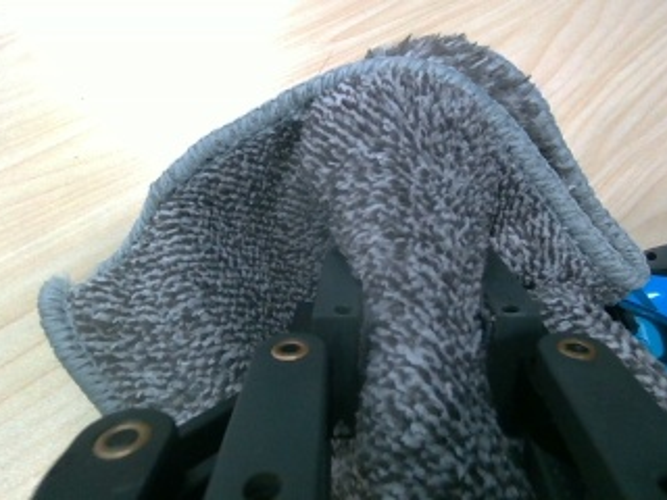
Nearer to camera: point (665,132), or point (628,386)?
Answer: Point (628,386).
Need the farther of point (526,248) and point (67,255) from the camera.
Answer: Point (67,255).
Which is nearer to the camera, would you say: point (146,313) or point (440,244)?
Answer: Point (440,244).
